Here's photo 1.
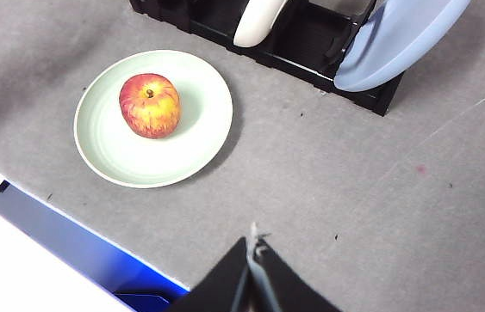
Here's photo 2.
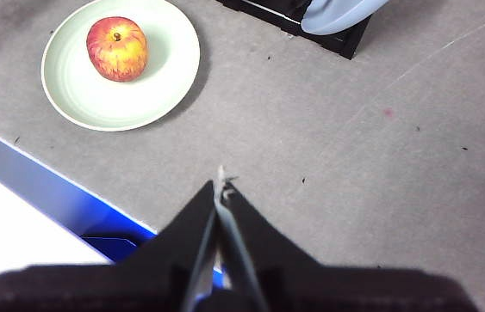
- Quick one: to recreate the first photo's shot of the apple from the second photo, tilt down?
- No
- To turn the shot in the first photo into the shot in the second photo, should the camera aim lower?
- Yes
